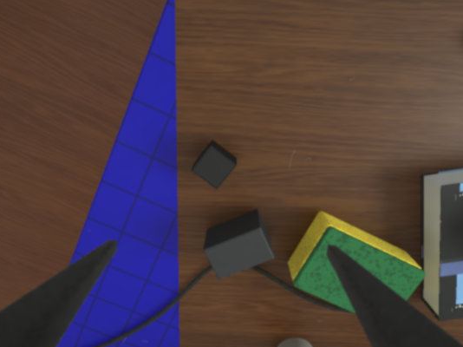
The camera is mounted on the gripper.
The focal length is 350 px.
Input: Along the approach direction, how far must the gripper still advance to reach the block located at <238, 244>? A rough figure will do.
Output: 97 millimeters
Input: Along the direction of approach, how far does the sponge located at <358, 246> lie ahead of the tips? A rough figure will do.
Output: 99 millimeters
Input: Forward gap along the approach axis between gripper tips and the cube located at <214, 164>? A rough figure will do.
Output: 110 millimeters
